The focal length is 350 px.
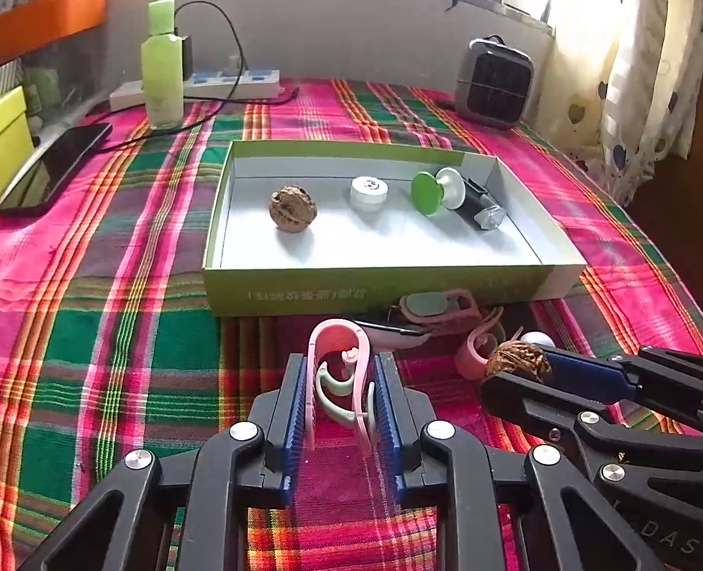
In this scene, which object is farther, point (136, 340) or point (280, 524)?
point (136, 340)

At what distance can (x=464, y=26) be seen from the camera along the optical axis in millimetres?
538

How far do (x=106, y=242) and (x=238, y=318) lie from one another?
125mm

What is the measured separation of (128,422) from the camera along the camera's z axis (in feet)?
0.428

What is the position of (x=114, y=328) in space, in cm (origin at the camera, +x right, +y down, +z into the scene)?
(-13.1, 2.5, 16.1)

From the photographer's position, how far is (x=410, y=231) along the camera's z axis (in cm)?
25.0

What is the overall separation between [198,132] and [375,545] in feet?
1.269

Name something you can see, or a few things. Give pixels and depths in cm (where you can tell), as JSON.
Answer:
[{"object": "small heater", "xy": [493, 82], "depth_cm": 42.0}, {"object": "green tray", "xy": [385, 286], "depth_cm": 17.8}, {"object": "green bottle", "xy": [162, 65], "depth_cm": 27.9}, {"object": "pink clip", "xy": [340, 377]}, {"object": "phone", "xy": [56, 167], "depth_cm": 24.0}]

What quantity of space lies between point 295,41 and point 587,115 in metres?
0.657

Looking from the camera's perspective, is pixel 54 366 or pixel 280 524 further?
pixel 54 366

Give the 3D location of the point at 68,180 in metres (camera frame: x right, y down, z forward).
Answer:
(-0.270, -0.099, 0.242)

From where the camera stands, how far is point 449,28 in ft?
1.769

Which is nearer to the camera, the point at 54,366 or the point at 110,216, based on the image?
the point at 54,366

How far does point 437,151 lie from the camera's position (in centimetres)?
28.2

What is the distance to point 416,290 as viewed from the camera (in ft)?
0.602

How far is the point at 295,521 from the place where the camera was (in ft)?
0.385

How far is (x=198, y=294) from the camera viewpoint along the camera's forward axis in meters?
0.186

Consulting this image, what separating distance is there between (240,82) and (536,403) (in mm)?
477
